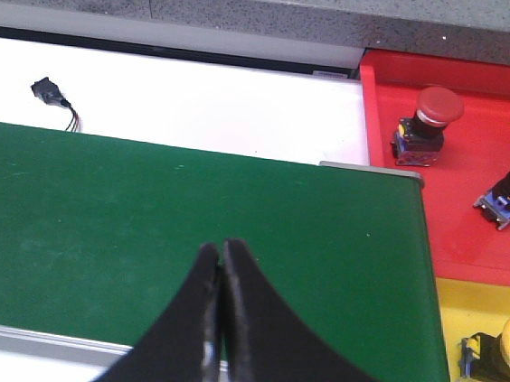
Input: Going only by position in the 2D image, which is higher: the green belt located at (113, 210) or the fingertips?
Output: The green belt located at (113, 210).
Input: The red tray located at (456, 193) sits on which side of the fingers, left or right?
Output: right
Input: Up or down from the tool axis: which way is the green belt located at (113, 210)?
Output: down
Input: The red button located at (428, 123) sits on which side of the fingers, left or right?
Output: right
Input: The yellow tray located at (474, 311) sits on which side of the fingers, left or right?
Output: right
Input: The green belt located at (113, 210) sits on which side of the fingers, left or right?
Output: left
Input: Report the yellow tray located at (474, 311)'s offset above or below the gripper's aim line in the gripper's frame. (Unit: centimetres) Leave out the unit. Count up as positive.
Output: -15.4
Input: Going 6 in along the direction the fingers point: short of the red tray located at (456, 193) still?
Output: Yep.
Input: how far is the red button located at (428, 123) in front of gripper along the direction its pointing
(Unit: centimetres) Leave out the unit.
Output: 25.4
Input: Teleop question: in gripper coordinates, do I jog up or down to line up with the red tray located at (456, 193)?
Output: down
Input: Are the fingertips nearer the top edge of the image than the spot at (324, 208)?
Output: Nope.
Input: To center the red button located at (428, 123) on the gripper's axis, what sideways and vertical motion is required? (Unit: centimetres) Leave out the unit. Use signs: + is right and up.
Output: [17.2, -3.4]
